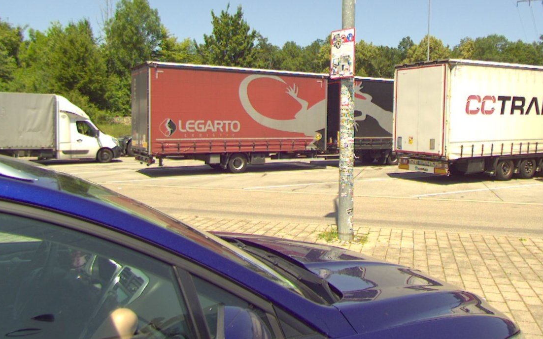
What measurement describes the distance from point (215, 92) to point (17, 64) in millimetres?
32457

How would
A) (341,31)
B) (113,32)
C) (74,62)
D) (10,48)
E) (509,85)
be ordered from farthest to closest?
1. (10,48)
2. (113,32)
3. (74,62)
4. (509,85)
5. (341,31)

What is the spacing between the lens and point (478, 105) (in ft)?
53.8

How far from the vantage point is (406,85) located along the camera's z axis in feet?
55.9

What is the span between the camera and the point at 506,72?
55.5 ft

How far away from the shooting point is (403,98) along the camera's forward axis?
56.4ft

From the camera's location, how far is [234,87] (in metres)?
18.8

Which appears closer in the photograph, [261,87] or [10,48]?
[261,87]

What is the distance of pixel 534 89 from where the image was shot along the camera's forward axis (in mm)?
17793

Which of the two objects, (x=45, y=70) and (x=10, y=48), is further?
(x=10, y=48)

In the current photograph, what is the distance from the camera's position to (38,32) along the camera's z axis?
145 feet

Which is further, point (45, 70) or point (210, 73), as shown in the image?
point (45, 70)

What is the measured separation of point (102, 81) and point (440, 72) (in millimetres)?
29220

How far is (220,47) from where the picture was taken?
43186mm

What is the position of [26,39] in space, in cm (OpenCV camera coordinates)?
(-2364, -1210, 4688)

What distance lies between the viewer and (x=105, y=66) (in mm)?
44885

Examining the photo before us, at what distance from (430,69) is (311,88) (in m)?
5.88

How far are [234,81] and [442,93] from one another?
7.78 m

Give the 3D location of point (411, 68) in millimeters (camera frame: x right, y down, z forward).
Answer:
(4891, -3408, 16748)

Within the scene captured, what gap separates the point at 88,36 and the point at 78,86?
9.43 meters

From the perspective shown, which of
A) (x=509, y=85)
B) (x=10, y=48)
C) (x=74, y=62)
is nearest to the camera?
(x=509, y=85)

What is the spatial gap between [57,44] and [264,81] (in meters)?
24.5

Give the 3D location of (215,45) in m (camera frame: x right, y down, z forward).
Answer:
(-5.13, -10.83, 43.71)
